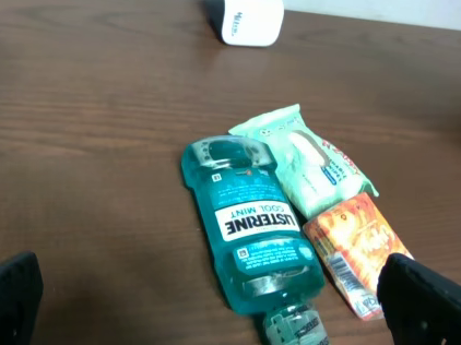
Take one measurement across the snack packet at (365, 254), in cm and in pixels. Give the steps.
Actual size ≈ 5.2 cm
Endpoints: (333, 277), (395, 235)
Apparent size = sqrt((395 - 333)^2 + (277 - 235)^2) = 75 px
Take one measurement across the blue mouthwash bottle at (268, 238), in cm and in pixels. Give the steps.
Actual size ≈ 6.0 cm
Endpoints: (214, 260), (298, 226)
Apparent size = sqrt((298 - 214)^2 + (260 - 226)^2) = 91 px
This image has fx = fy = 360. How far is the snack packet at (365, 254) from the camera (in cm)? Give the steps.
Distance = focal length * actual size / apparent size = 360 * 5.2 / 75 = 25.0 cm
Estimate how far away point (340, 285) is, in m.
0.24
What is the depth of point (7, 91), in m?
0.33
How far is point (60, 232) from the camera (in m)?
0.24
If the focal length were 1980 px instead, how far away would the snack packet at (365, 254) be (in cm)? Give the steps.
Distance = focal length * actual size / apparent size = 1980 * 5.2 / 75 = 137.3 cm
